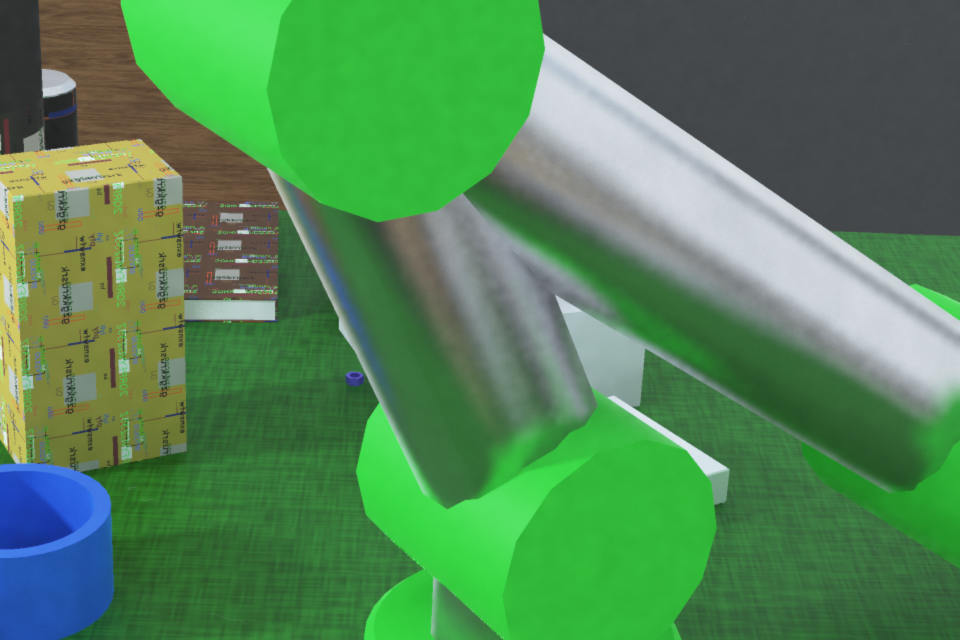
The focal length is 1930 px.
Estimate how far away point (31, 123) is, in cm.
114.2
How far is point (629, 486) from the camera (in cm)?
78.4
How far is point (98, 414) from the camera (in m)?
1.044
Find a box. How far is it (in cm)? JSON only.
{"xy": [91, 306], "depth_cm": 101.7}
